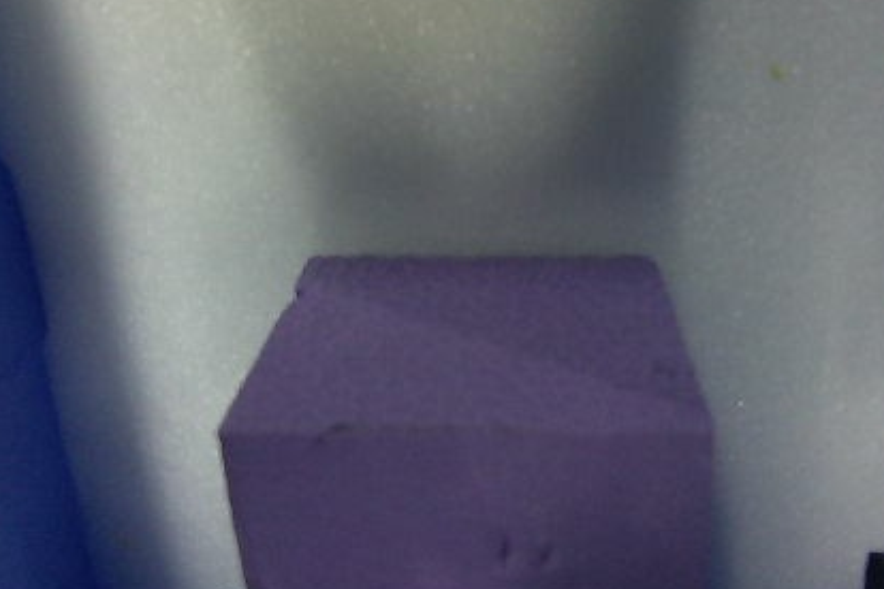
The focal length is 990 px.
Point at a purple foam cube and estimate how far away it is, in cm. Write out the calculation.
Location: (472, 491)
Edges: (229, 496), (712, 496)
Size in the image = 712 - 229 = 483 px
True size ≈ 6.2 cm
Depth = focal length * true size / size in the image = 990 * 6.2 / 483 = 12.7 cm
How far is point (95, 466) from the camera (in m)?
0.192
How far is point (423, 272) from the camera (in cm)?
17.1
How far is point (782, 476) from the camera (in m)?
0.189
